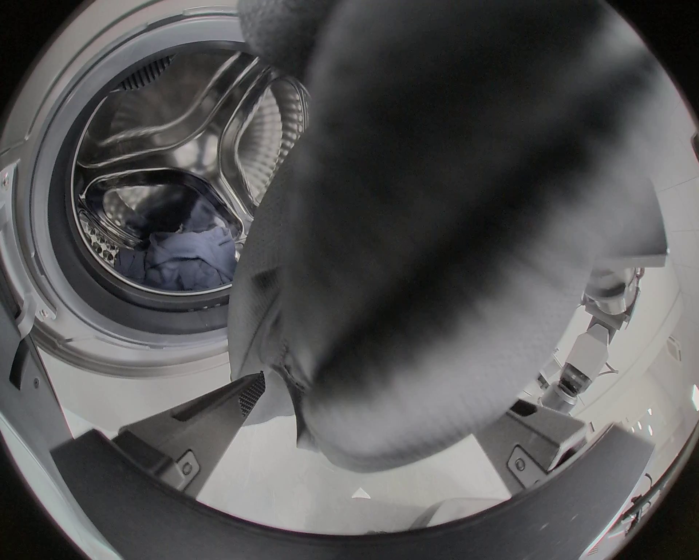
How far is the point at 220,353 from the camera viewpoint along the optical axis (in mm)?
250

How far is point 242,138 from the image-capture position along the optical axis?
0.292 meters

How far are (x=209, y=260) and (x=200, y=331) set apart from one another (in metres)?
0.133

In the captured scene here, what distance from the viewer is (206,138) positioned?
9.55 inches

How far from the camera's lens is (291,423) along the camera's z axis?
0.426 metres

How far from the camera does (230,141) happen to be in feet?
0.911

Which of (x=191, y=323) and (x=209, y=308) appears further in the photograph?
(x=209, y=308)

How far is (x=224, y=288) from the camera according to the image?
0.269m

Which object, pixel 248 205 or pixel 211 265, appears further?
pixel 248 205

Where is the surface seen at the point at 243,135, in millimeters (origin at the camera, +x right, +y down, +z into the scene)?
(-210, -286, 289)

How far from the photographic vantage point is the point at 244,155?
324 mm

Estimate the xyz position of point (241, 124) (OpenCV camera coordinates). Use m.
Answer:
(-0.207, -0.297, 0.268)

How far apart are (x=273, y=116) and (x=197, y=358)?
47.0 cm

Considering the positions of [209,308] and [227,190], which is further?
[227,190]

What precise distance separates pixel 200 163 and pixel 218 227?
151 millimetres

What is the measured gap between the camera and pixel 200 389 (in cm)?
27.0

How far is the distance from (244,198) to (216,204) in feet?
0.225
